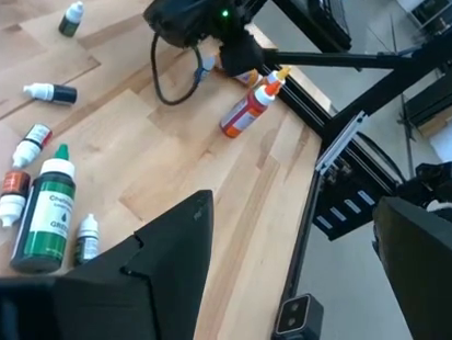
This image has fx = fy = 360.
Identify whether the orange bottle at <248, 109> is left or right of the gripper in the image.
=> Left
Can you see if the green bottle at <42, 237> is left of the fingertips? Return a boolean.
=> True
Along the line the hand is pointing, how far ahead of the fingertips does the orange bottle at <248, 109> lie? I need it in metres.
=> 0.401 m
Range to the green bottle at <42, 237>? I need it in metres.
=> 0.272 m
